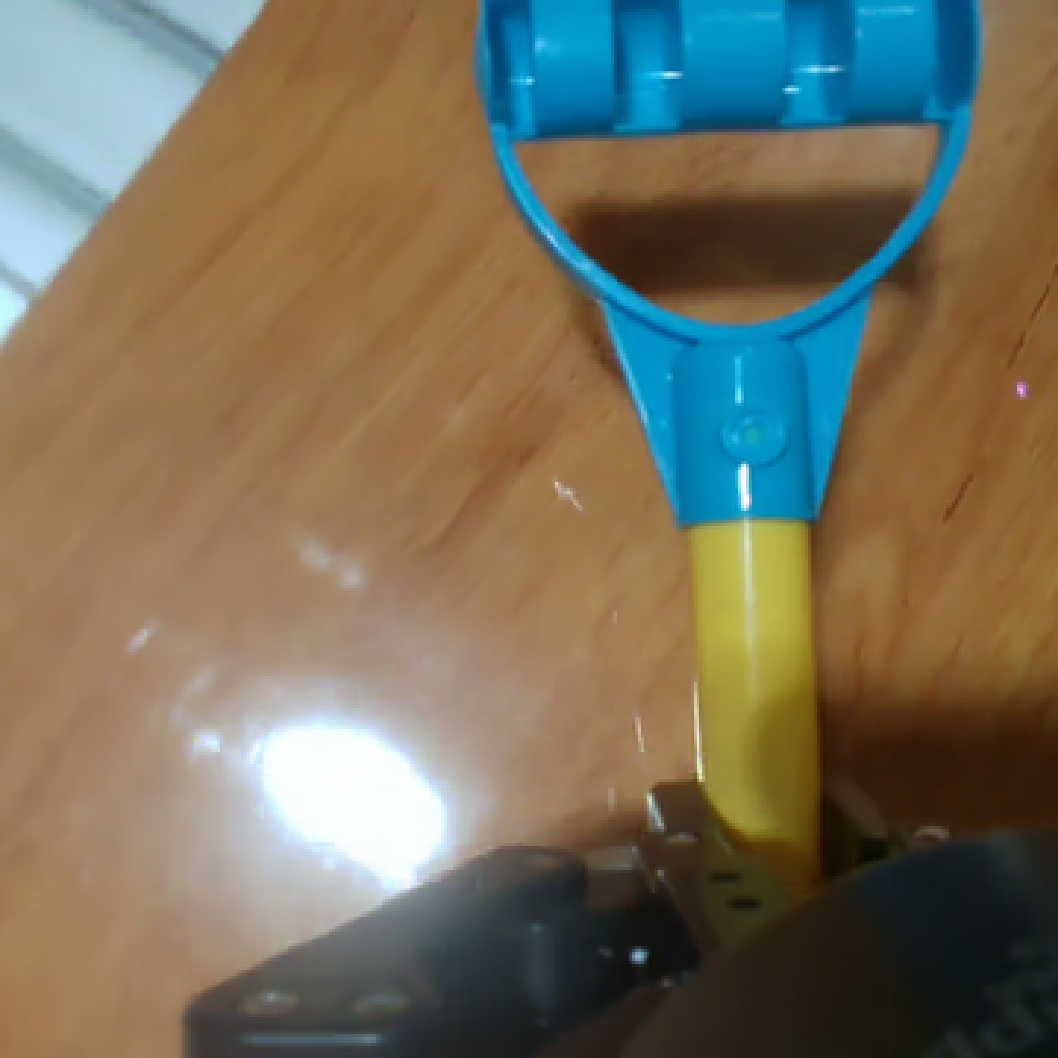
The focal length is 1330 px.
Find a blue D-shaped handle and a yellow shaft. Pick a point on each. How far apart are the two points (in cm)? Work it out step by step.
Blue D-shaped handle: at (742, 368), depth ≈ 17.1 cm
Yellow shaft: at (753, 648), depth ≈ 17.0 cm
Difference across the image ≈ 3.6 cm
Depth difference = 17.1 - 17.0 = 0.1 cm
Distance = √(difference across the image² + depth difference²) = √(3.6² + 0.1²) = 3.6 cm
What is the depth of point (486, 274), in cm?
29.6
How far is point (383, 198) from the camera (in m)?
0.299
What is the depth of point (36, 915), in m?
0.272
